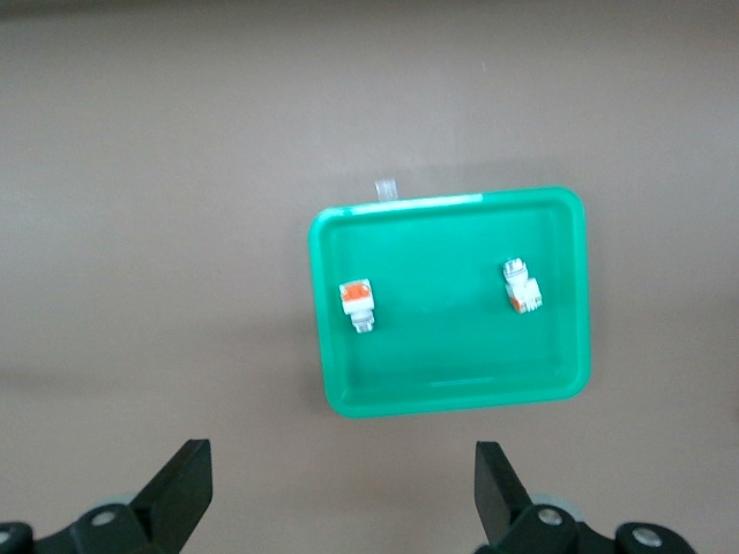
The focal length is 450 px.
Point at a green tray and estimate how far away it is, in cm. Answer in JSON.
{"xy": [447, 346], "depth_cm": 58.3}
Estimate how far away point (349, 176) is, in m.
0.553
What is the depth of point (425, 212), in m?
0.551
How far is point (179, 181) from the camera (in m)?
0.556
